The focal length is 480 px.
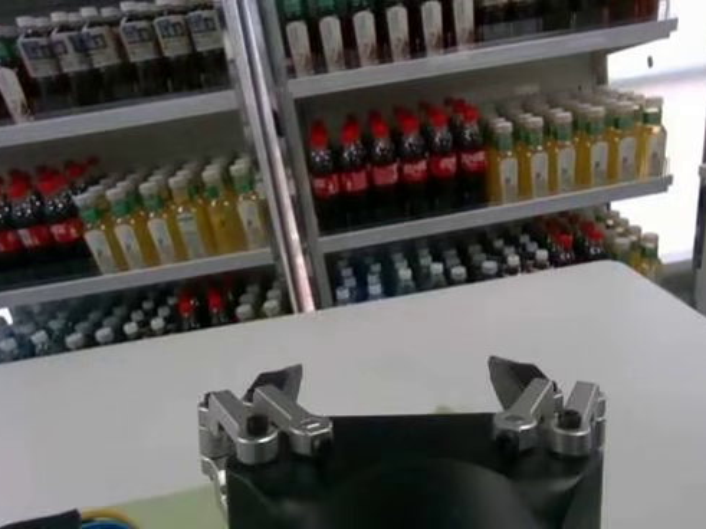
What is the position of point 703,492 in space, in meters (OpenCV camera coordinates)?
(0.232, 0.151, 0.295)

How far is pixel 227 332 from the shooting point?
62.1 cm

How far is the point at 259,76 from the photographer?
0.930m

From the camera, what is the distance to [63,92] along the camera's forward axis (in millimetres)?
1082

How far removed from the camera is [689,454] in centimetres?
32.3

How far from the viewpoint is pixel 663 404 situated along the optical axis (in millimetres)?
372

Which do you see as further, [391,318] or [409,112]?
[409,112]

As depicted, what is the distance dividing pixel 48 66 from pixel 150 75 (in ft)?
0.680

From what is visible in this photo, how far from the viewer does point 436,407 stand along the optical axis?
0.421 m

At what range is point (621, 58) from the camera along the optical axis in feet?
4.438

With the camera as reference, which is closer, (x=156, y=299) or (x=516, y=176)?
(x=516, y=176)

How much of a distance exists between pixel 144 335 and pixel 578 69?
55.94 inches

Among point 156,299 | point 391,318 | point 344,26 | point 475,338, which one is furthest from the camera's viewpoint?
point 156,299

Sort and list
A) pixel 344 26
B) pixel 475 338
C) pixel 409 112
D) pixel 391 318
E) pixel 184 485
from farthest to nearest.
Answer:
1. pixel 409 112
2. pixel 344 26
3. pixel 391 318
4. pixel 475 338
5. pixel 184 485

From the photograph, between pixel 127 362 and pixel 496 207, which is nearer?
pixel 127 362

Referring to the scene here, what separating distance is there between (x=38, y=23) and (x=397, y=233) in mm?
886

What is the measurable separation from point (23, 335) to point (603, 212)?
160.5cm

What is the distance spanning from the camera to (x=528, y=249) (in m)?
1.219

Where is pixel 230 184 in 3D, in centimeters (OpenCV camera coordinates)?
(-28.8, -19.0, 116.1)

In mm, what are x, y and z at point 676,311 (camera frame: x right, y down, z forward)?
(350, 50, 487)

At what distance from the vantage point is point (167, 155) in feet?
4.589

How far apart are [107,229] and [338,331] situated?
31.96 inches

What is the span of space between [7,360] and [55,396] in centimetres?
84.0
